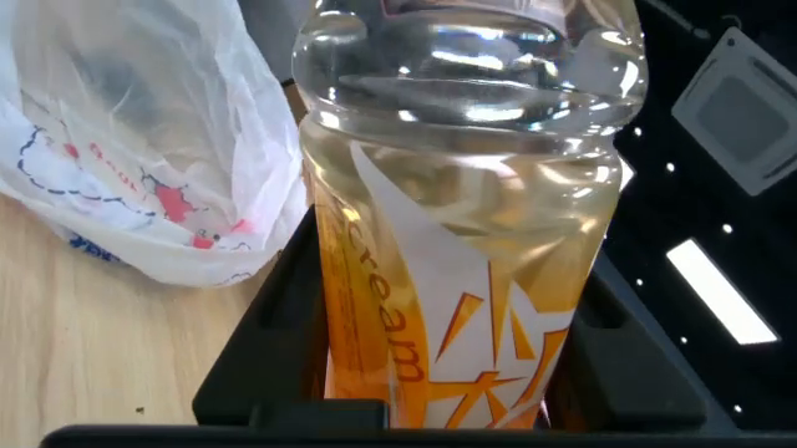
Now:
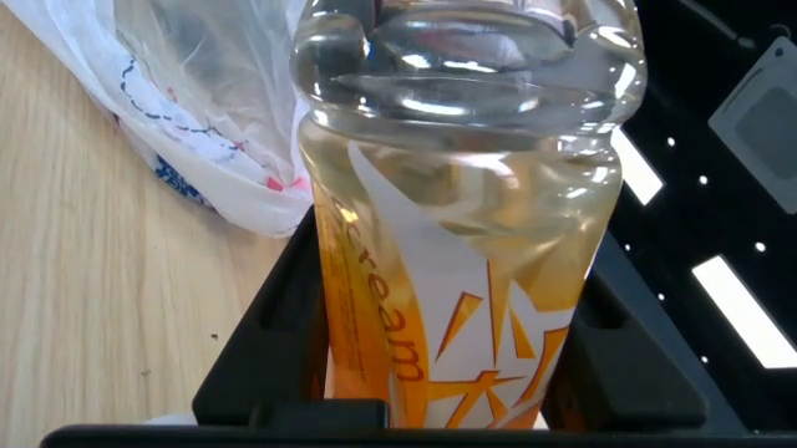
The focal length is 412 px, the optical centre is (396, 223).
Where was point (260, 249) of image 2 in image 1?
[205, 301]
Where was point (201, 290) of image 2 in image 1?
[124, 363]
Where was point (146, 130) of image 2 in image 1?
[48, 208]
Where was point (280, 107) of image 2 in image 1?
[221, 146]
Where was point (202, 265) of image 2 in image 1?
[127, 334]
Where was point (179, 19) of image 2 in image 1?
[104, 67]
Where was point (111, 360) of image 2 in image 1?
out of view
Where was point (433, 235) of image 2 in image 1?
moved
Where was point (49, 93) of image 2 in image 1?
out of view
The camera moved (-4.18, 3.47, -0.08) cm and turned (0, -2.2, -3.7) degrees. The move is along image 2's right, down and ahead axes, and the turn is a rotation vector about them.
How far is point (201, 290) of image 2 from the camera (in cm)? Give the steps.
Match in image 1: (124, 363)
Lens distortion: small
Corrected for the turn = (124, 363) rotated by (0, 2.2, 3.7) degrees = (138, 343)
Shift in x = 138 − 201 = -63 px
Pixels from centre = 138 − 396 = -258 px
Depth = (focal length × move right − pixels from centre × move ahead) ÷ shift = (412 × (-4.18) − (-258) × (-0.08)) ÷ (-63) = (-1722.16 − 20.64) ÷ (-63) = -1742.8 ÷ (-63) = 27.7 cm
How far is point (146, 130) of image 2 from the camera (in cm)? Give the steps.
Match in image 1: (48, 208)
Lens distortion: small
Corrected for the turn = (48, 208) rotated by (0, 2.2, 3.7) degrees = (76, 187)
Shift in x = 76 − 146 = -70 px
Pixels from centre = 76 − 396 = -320 px
Depth = (focal length × move right − pixels from centre × move ahead) ÷ shift = (412 × (-4.18) − (-320) × (-0.08)) ÷ (-70) = (-1722.16 − 25.6) ÷ (-70) = -1747.76 ÷ (-70) = 25.0 cm
